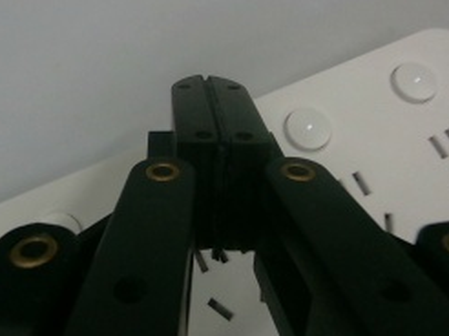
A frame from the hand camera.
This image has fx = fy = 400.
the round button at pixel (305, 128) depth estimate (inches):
5.0
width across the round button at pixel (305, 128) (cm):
1.6
